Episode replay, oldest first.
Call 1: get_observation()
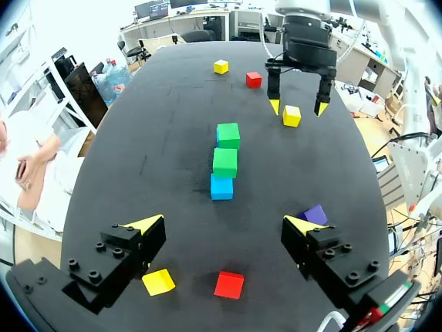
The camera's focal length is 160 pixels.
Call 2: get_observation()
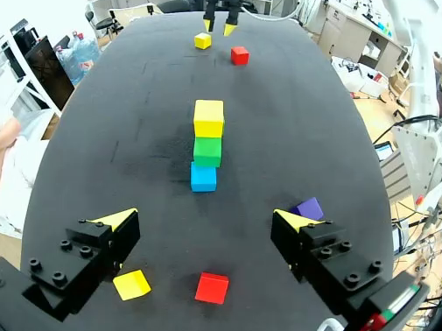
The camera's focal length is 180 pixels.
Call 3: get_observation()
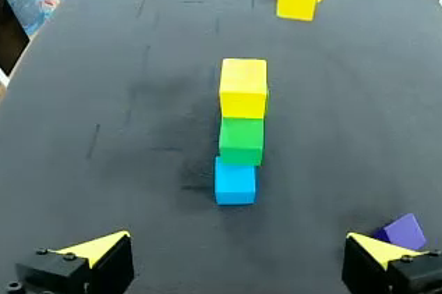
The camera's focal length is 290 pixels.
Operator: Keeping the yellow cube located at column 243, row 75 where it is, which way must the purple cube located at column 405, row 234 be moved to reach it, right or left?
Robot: Left.
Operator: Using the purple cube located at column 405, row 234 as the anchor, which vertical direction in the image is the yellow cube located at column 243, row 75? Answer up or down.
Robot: Up.
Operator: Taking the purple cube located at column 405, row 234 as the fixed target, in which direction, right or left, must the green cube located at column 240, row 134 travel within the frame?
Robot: Right.
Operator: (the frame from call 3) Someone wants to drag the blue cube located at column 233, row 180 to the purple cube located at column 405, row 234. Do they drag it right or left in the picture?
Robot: Right.
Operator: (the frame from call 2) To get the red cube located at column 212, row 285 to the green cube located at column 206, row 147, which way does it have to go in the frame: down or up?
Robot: Up.
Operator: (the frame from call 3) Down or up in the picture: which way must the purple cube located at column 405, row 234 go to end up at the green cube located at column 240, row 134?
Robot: Up.
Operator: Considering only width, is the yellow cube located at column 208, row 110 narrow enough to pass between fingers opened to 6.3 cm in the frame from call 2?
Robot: Yes.
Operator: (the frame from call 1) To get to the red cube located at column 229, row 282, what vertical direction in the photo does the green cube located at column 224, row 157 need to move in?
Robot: Down.
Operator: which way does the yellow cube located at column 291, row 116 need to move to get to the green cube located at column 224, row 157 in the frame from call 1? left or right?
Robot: Left.
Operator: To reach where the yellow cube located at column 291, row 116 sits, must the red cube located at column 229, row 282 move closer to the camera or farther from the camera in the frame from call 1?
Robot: Farther.
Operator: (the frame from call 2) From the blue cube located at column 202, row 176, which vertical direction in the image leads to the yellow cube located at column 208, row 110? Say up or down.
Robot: Up.
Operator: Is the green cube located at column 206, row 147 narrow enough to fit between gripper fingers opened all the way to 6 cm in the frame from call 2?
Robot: Yes.
